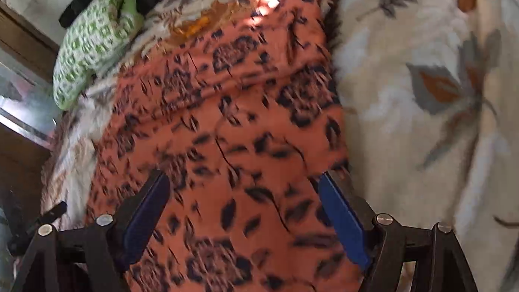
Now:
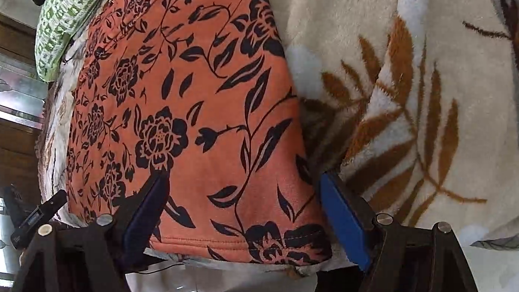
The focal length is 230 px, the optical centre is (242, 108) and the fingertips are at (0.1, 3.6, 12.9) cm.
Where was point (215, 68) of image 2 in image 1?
[286, 222]
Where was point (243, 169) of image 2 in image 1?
out of view
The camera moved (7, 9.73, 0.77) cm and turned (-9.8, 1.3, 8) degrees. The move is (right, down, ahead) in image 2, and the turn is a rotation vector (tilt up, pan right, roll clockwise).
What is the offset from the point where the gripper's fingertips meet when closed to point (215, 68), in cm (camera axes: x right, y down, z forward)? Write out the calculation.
Same point in image 1: (286, 222)
Lens distortion: too large to triangulate
Depth by eye ≈ 19.3 cm
Right of the camera = (x - centre x) · depth / focal length = (215 - 242) · 19.3 / 230 = -2.3 cm
Down from the camera = (y - centre y) · depth / focal length = (68 - 108) · 19.3 / 230 = -3.4 cm
From the fingertips = (right, down, depth) - fingertips = (-2.3, -3.4, 19.3) - (0.1, 3.6, 12.9) = (-2.4, -7.0, 6.4) cm
Between the fingers? no
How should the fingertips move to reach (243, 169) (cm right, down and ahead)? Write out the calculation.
Same point in image 1: out of view, so can't triangulate
Depth by eye ≈ 14.9 cm
Right of the camera ≈ 0.1 cm
Down from the camera ≈ 4.1 cm
From the fingertips = (right, down, depth) - fingertips = (0.1, 4.1, 14.9) - (0.1, 3.6, 12.9) = (0.0, 0.5, 2.0) cm
Between the fingers? no
